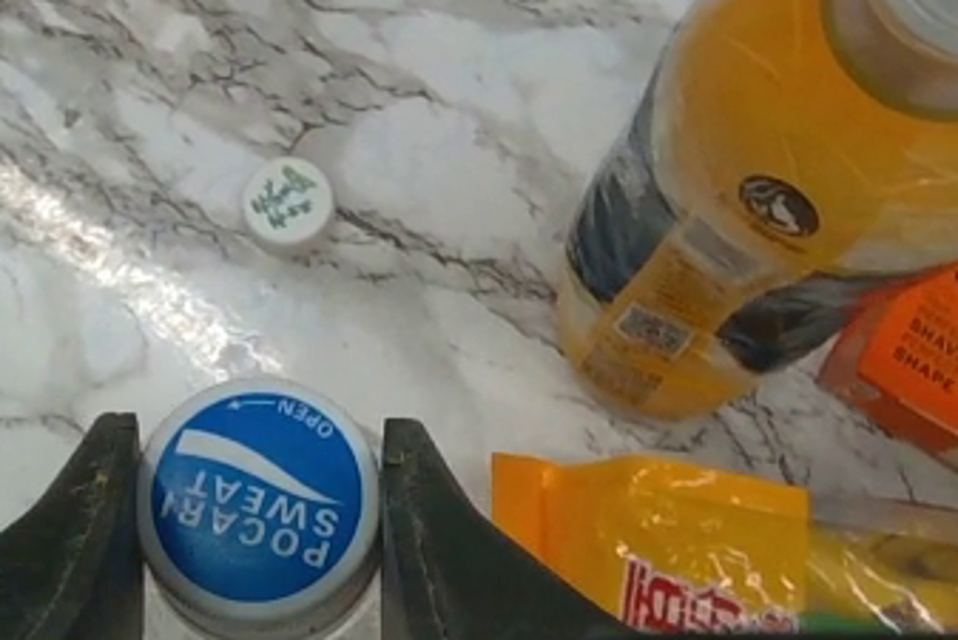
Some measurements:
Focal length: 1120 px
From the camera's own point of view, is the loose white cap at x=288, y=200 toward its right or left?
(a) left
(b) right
(a)
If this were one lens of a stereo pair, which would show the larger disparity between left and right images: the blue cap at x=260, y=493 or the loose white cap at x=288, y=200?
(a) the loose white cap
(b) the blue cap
(b)
